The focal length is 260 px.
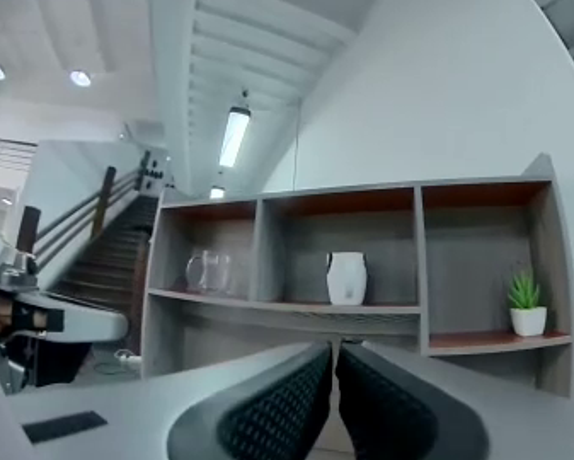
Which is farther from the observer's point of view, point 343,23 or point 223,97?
point 223,97

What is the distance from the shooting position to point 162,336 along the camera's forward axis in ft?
2.167

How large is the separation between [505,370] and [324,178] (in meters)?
1.402

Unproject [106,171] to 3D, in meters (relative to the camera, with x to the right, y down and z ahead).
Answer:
(-3.512, -1.055, 4.562)

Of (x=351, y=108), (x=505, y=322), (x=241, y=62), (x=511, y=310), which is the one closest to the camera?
(x=511, y=310)

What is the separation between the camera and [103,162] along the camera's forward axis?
4.517 meters

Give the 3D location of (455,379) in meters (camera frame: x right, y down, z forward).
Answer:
(0.052, 0.050, 0.066)

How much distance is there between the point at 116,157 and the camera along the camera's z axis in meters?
4.973

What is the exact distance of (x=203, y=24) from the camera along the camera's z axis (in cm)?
169.3

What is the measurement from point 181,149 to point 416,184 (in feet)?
11.614

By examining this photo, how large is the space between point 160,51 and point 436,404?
2530 mm

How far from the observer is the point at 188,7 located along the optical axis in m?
1.430

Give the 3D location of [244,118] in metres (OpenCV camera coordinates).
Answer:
(-0.420, -1.023, 2.285)

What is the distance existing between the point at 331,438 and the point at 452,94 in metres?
1.055

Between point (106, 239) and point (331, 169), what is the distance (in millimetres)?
4620

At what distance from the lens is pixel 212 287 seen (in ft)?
2.021

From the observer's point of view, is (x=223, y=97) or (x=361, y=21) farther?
(x=223, y=97)

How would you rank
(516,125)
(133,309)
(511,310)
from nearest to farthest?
(511,310)
(516,125)
(133,309)

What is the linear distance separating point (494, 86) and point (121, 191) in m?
6.382

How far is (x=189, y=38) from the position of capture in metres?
1.754

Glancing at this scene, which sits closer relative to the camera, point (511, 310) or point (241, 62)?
point (511, 310)

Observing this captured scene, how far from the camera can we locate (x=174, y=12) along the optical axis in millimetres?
1416

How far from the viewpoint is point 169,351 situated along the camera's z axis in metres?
0.673
